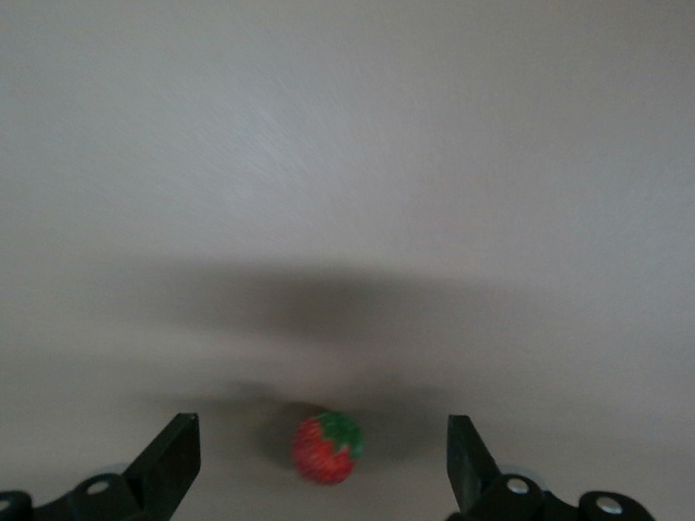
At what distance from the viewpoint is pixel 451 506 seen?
227 millimetres

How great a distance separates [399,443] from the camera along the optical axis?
0.722ft

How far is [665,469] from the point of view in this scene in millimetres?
238

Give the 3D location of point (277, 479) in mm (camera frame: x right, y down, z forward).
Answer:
(-38, 110, 215)

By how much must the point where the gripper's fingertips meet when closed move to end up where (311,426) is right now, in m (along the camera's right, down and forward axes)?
(-0.009, 0.015, 0.038)

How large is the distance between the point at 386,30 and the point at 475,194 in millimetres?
89

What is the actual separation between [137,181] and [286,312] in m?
0.092

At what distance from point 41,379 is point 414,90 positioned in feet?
0.736

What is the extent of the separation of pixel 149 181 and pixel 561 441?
252 millimetres

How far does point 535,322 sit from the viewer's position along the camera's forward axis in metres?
0.221

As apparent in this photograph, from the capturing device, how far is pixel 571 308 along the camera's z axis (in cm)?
22.2

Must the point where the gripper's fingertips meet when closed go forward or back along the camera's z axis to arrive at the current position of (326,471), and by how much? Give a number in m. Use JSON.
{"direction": "forward", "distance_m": 0.029}

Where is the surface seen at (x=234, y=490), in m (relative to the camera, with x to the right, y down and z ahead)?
(-0.060, 0.115, 0.213)

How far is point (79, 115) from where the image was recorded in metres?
0.188

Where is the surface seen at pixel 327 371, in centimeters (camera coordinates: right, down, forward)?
(-1.2, 5.4, 21.2)

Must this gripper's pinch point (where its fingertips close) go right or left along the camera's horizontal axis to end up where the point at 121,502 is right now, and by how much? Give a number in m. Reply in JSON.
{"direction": "left", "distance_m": 0.043}

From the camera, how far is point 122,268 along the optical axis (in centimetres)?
19.6

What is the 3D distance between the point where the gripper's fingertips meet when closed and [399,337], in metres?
0.066

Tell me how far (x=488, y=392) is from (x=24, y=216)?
0.241 meters

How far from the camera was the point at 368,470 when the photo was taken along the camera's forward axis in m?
0.220

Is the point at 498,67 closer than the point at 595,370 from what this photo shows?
Yes

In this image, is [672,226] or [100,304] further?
[672,226]

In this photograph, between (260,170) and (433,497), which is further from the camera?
(433,497)

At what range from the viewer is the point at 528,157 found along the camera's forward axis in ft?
0.692

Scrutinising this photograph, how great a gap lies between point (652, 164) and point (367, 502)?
0.232 metres
